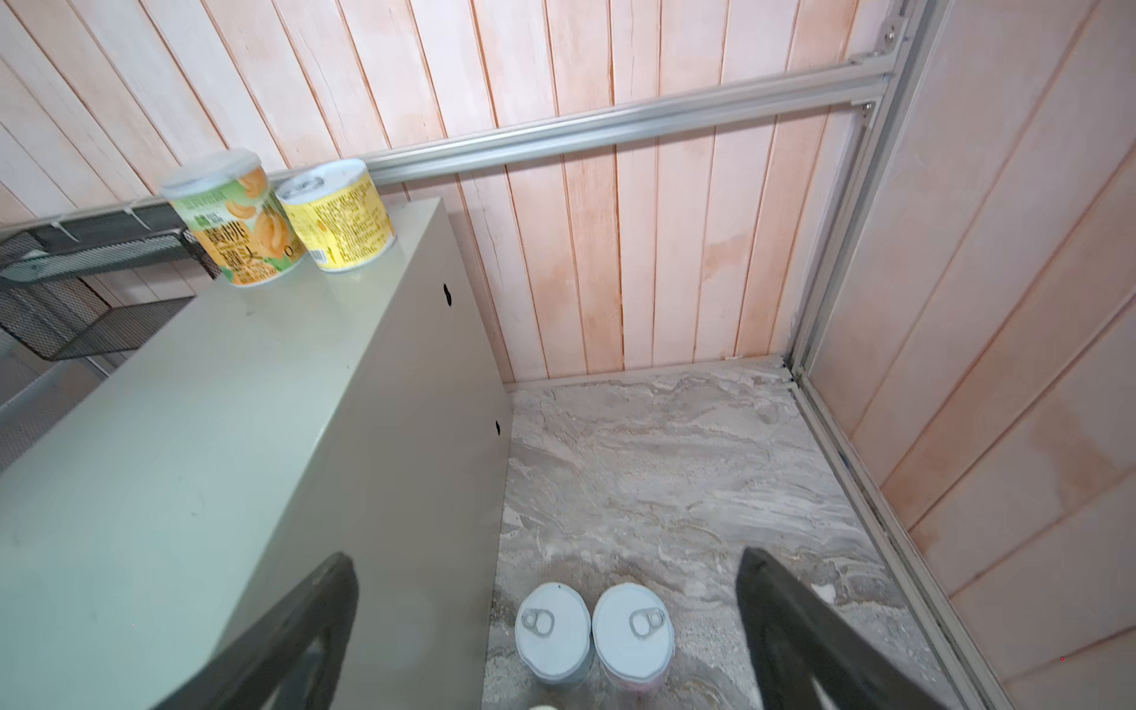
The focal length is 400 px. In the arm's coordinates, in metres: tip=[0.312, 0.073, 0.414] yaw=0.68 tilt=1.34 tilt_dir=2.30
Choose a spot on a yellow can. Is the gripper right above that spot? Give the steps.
Yellow can: pixel (333, 205)
Spot straight below the gripper: (568, 648)
Error right in the image ~ -0.161 m
Error up in the image ~ 0.269 m
Image right, in the arm's axes = (cos(yaw), sin(yaw)) = (cos(0.68), sin(0.68)) = (0.778, 0.629)
Image up, in the arm's axes = (-sin(yaw), cos(yaw)) = (-0.629, 0.778)
Move = error right * image right + error up * image up = -0.161 * (0.778, 0.629) + 0.269 * (-0.629, 0.778) = (-0.294, 0.108) m
Target = tip + move = (0.312, 0.073) + (-0.294, 0.108) = (0.018, 0.181) m
Length of the move = sqrt((-0.294)**2 + 0.108**2) = 0.313 m
Lined up (within 0.02 m)? 0.313 >= 0.02, so no
